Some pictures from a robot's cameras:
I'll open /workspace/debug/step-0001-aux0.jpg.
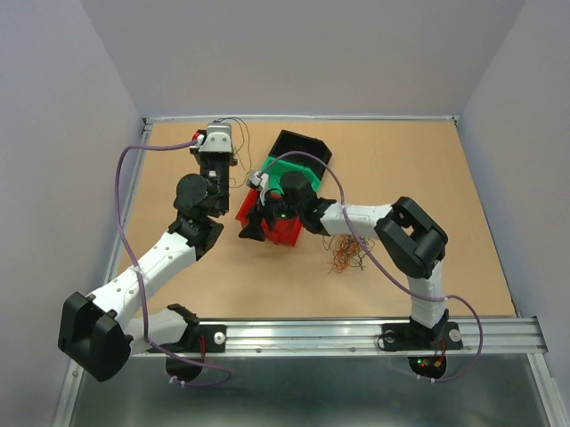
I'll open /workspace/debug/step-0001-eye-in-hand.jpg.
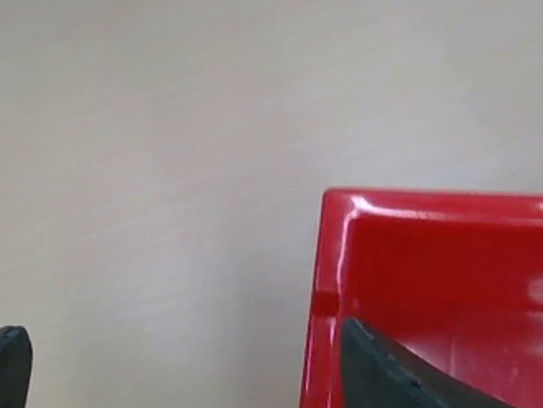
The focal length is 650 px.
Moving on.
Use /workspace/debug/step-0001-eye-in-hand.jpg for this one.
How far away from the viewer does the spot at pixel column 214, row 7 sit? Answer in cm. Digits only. 33.0
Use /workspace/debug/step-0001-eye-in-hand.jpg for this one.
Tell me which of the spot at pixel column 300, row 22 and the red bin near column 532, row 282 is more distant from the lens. spot at pixel column 300, row 22
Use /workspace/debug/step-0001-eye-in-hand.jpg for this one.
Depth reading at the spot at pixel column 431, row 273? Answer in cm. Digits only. 19.7
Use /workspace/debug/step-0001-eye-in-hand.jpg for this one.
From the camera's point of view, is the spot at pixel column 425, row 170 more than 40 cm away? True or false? false
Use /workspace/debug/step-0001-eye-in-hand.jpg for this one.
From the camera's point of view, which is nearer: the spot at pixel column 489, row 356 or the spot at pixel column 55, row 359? spot at pixel column 489, row 356
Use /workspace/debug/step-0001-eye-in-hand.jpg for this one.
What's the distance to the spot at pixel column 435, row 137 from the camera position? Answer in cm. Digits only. 27.2
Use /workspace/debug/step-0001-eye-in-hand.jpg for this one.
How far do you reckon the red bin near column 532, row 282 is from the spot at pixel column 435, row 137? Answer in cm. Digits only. 9.2
